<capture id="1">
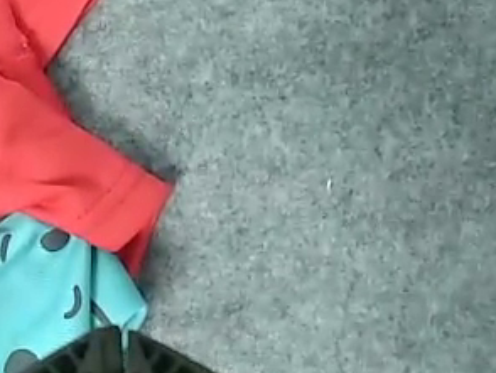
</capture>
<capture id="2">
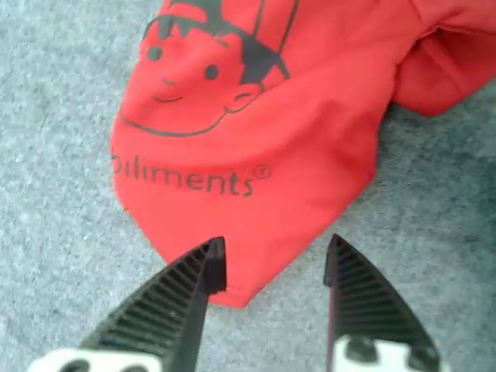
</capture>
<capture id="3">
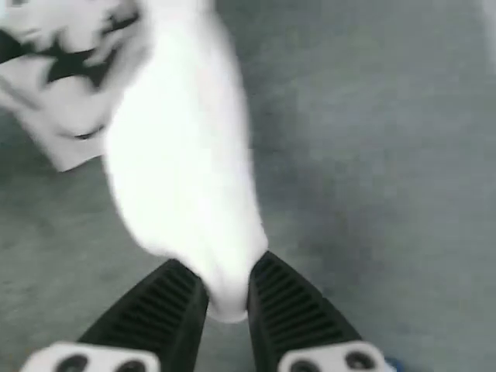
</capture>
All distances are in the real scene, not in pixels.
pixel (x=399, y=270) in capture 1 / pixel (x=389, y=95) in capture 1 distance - 6 centimetres.
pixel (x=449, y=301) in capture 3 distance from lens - 38 centimetres.
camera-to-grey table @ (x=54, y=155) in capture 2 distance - 28 centimetres.
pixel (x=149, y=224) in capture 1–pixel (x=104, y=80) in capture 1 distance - 5 centimetres.
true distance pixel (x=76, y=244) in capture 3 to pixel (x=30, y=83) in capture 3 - 12 centimetres.
